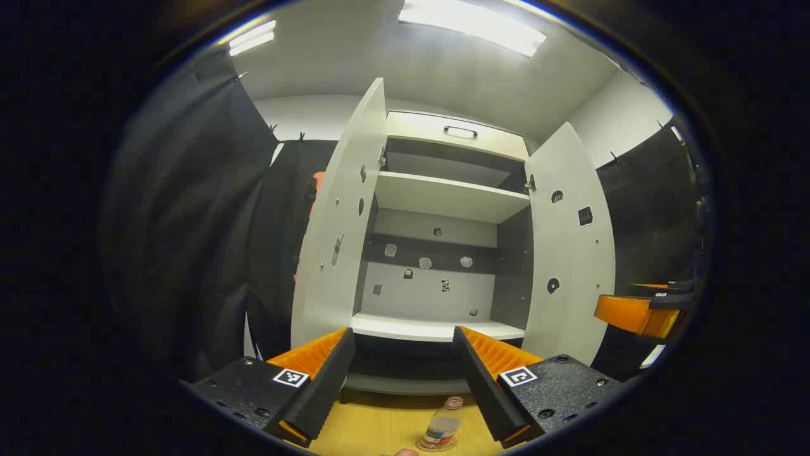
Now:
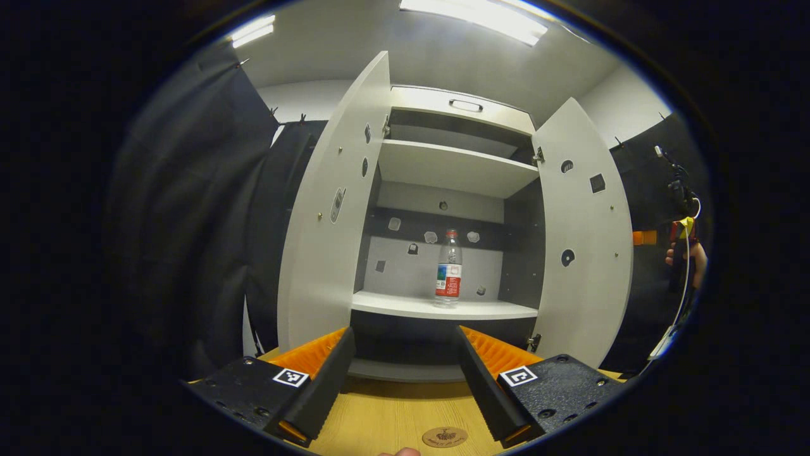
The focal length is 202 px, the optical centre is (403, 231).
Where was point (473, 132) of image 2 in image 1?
[467, 159]
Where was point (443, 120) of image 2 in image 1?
[437, 148]
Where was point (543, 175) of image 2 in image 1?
[534, 204]
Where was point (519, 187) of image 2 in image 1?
[512, 214]
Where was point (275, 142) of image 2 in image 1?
[275, 160]
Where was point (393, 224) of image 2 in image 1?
[389, 250]
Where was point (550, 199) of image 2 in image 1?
[540, 228]
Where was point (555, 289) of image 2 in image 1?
[541, 314]
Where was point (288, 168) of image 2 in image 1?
[288, 188]
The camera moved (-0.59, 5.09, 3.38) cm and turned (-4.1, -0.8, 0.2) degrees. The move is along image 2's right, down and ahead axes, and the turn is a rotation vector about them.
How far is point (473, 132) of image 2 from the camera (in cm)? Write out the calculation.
In image 1: (467, 159)
Lens distortion: too large to triangulate
Depth ≈ 55.7 cm
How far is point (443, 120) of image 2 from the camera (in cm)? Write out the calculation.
In image 1: (437, 148)
Lens distortion: too large to triangulate
Depth ≈ 52.6 cm
